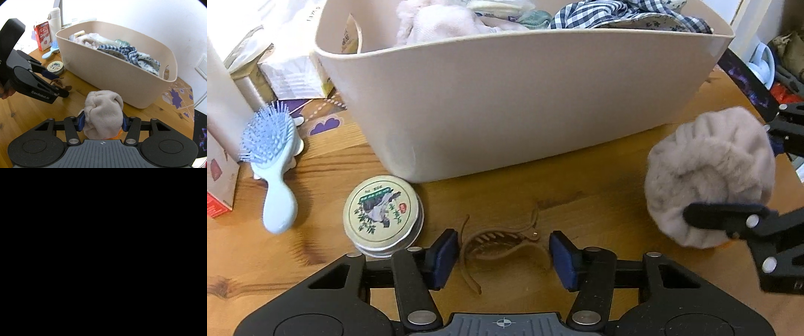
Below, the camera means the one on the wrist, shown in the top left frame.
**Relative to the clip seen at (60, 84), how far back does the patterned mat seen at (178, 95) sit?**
Around 6 cm

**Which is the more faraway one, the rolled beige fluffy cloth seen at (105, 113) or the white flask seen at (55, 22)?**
The white flask

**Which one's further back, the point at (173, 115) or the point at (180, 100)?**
The point at (180, 100)

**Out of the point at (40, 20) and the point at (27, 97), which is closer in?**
The point at (27, 97)

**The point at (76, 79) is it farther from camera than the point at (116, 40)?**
No

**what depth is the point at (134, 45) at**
Around 29 cm

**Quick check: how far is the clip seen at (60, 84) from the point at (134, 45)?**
Around 26 cm

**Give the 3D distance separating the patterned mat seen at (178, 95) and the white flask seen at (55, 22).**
Around 56 cm

